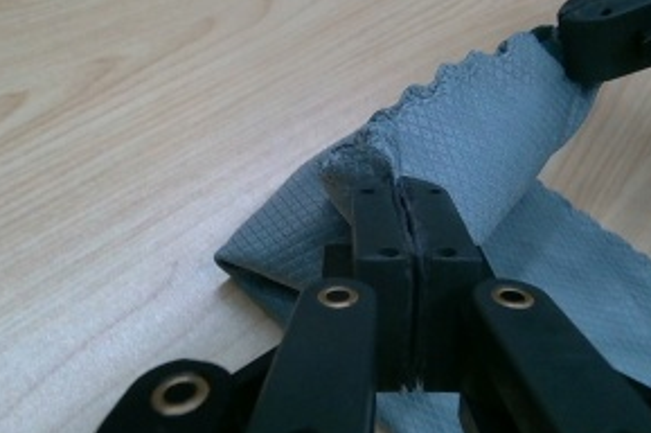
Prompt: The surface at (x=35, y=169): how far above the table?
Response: about 0.0 cm

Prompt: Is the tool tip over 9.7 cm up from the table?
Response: no

